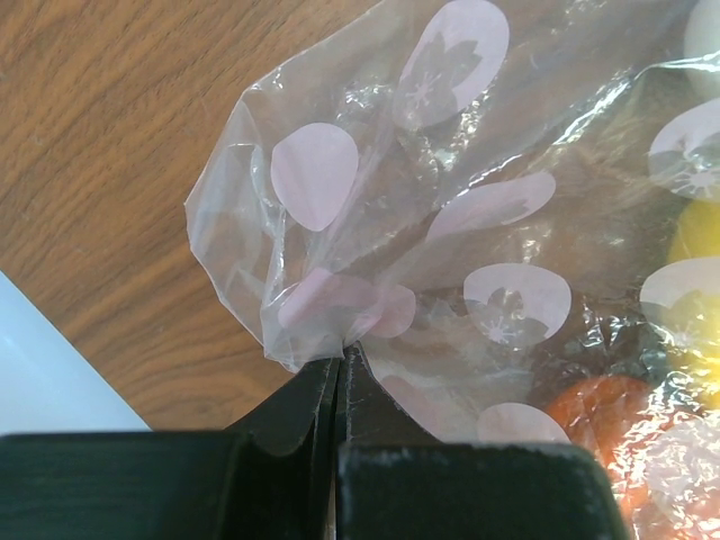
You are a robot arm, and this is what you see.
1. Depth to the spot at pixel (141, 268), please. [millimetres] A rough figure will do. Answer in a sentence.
The depth is 195 mm.
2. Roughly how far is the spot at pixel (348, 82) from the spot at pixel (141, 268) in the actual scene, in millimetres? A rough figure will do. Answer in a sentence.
I'd say 125 mm.
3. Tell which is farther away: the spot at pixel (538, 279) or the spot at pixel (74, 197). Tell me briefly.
The spot at pixel (74, 197).
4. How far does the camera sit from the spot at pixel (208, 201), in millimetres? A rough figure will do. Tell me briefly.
Maybe 168 mm.
